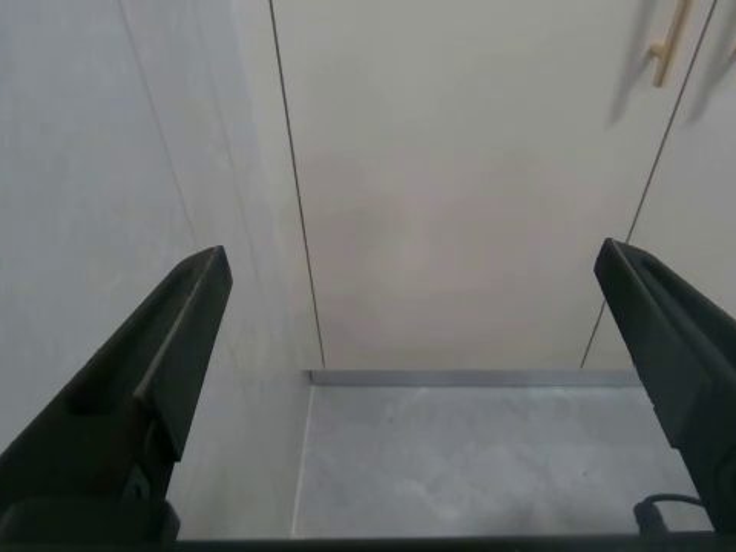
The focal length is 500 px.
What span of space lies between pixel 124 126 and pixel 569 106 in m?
0.418

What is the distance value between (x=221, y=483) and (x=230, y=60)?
0.359 metres

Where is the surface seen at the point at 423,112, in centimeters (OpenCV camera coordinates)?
(5.7, -16.6, 50.8)

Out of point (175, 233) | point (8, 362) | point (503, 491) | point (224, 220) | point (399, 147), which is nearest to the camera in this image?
point (8, 362)

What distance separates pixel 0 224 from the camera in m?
0.177

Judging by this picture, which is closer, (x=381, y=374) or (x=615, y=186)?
(x=615, y=186)

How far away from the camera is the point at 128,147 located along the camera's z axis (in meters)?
0.260

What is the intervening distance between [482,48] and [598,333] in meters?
0.446

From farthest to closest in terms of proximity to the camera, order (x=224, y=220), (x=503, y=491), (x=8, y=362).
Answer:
(x=503, y=491)
(x=224, y=220)
(x=8, y=362)

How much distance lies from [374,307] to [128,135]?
0.460 metres

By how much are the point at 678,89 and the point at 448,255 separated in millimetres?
296

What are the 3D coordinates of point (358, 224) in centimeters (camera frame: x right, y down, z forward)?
(-1.2, -6.1, 59.7)

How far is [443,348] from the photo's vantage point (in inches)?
29.06

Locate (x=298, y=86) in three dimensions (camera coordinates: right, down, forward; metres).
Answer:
(-0.069, -0.187, 0.496)

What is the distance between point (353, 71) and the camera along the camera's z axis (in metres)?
0.483

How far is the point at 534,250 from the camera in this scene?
616mm

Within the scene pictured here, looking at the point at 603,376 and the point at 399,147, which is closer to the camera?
the point at 399,147

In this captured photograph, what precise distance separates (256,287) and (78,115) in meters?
0.312

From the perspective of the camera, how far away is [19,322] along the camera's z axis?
187mm

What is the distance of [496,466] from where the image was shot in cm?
75.2

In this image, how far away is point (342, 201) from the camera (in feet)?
1.895

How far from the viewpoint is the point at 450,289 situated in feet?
2.165

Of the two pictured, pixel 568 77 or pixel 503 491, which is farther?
pixel 503 491
